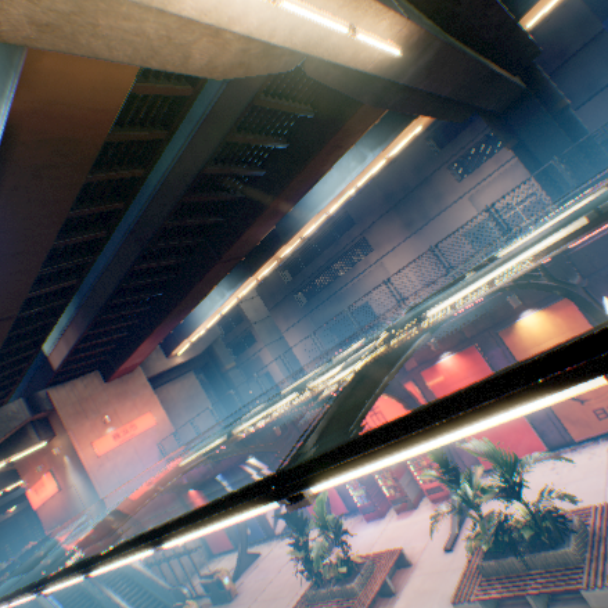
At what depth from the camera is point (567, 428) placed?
15085 mm

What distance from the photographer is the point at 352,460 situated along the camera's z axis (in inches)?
106

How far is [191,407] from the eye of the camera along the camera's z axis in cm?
3893

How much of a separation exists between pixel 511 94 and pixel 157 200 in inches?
651

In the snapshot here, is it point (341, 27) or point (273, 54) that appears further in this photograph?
point (273, 54)

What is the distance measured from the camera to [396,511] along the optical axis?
19.3m

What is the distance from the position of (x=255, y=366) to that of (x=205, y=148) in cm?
4148

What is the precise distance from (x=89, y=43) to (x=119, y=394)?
29.8 metres

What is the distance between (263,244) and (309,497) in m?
24.6

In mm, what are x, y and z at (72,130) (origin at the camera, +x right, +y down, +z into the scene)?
(-4826, -3645, 9117)

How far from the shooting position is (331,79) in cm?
1239

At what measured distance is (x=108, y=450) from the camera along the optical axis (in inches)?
1196

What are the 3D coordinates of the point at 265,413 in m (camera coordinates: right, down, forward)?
(-0.68, 1.90, 8.02)

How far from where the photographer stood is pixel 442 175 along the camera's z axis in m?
35.3

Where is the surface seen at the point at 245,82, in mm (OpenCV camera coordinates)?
(-1898, -7290, 14051)

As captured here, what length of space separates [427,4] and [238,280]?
20818 mm

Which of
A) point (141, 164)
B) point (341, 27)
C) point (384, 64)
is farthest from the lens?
point (141, 164)

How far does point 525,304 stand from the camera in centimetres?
1482

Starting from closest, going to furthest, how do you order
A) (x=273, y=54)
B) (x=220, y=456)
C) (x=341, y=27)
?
(x=341, y=27) → (x=273, y=54) → (x=220, y=456)

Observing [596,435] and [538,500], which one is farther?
[596,435]

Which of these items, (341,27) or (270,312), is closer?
(341,27)

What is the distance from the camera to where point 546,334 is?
1461cm

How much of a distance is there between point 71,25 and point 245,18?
8.54ft
